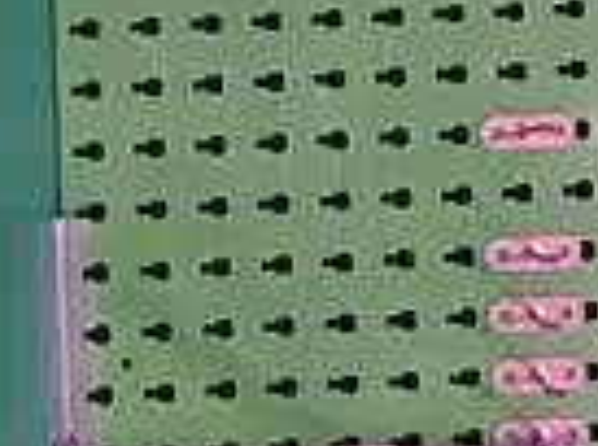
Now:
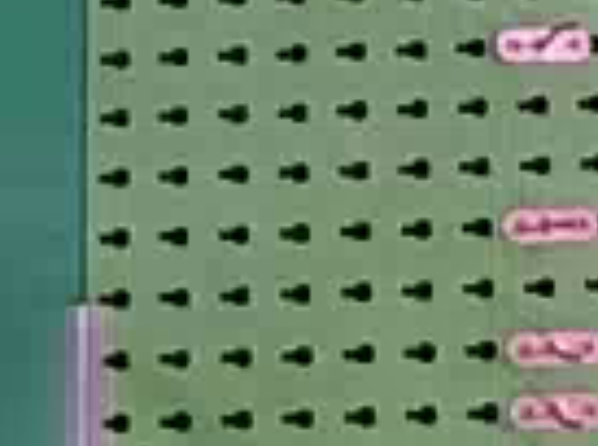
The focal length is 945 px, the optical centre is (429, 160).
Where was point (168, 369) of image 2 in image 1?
[148, 281]
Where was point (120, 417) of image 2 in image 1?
[101, 328]
